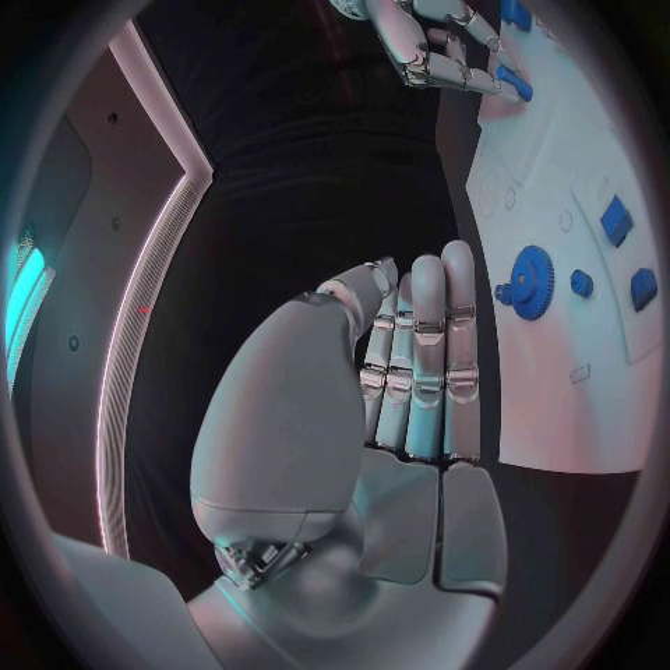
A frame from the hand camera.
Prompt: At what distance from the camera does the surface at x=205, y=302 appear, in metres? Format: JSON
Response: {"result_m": 0.805}

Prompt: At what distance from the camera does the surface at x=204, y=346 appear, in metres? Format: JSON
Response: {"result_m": 0.756}

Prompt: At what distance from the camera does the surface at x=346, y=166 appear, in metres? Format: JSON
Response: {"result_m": 0.779}

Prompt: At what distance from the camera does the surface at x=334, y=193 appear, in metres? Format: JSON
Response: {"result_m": 0.771}

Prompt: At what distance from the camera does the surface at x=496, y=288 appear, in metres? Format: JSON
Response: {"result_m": 0.184}

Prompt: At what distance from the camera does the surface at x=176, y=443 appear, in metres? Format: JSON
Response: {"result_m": 0.710}

